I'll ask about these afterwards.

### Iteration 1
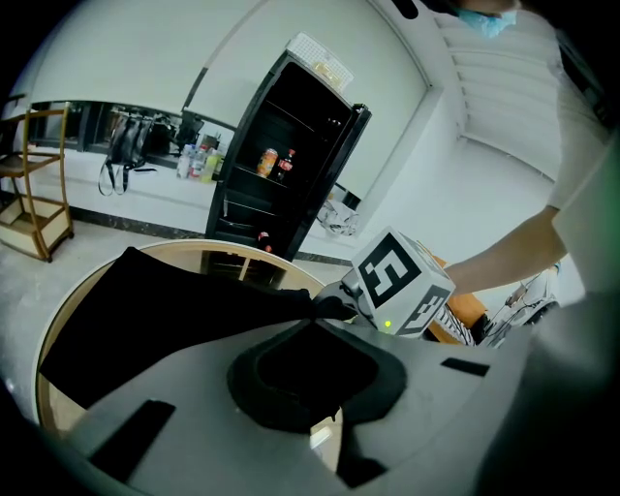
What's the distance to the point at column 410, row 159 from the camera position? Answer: Around 49.8 inches.

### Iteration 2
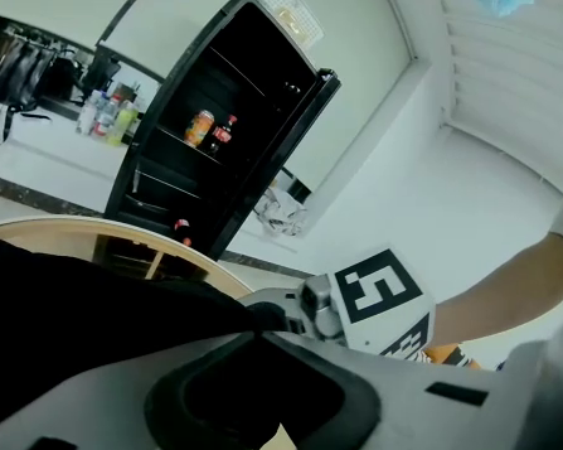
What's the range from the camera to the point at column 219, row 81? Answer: Around 20.5 inches.
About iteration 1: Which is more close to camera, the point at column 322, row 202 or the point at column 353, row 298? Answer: The point at column 353, row 298.
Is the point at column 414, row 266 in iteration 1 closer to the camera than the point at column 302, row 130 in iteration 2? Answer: Yep.
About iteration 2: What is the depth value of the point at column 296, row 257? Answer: Around 71.3 inches.
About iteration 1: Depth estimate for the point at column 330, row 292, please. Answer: Around 8.2 inches.
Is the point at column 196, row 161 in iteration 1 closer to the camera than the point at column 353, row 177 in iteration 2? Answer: Yep.
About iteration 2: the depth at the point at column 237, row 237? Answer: Around 50.1 inches.
